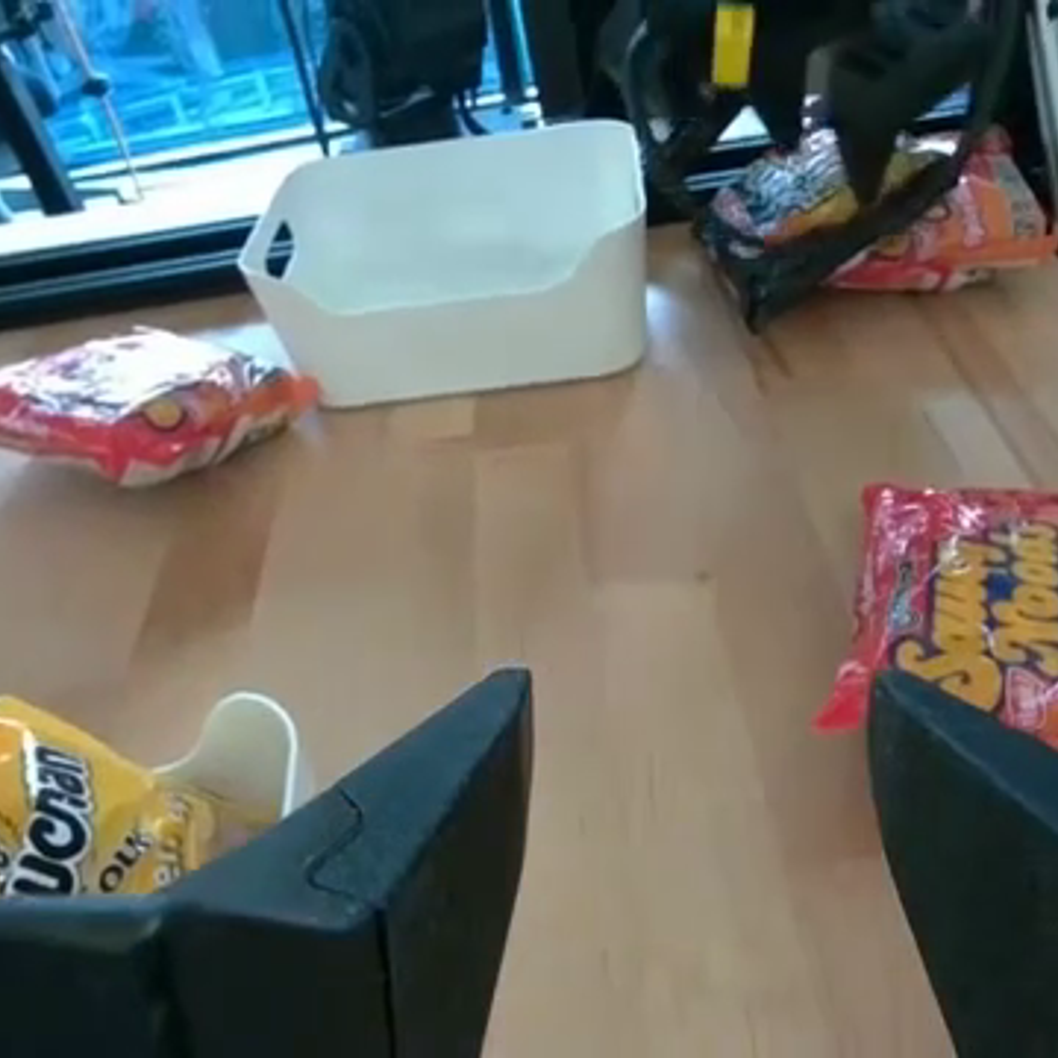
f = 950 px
Between the white tray @ (465, 230) and the packet @ (1041, 598), the distance is 39.5 cm.
The white tray @ (465, 230) is roughly 18.5 cm across.
The white tray @ (465, 230) lies at roughly 55.6 cm from the camera.
